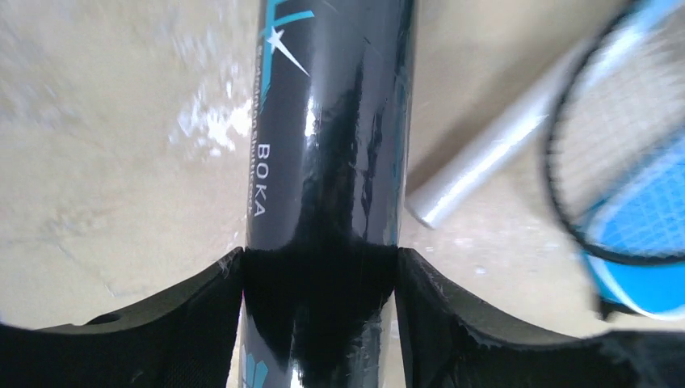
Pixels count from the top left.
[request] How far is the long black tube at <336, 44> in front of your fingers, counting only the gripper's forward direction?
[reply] ~3.1 cm
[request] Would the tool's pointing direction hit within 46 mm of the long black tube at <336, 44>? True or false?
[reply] false
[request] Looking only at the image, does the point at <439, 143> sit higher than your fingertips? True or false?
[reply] true
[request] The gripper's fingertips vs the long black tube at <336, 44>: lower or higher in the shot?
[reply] lower
